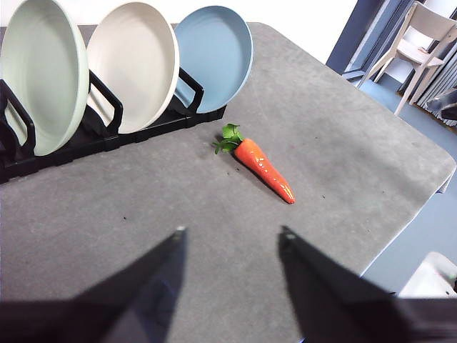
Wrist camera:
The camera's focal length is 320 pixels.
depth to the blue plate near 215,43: 25 inches
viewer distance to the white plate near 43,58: 17 inches
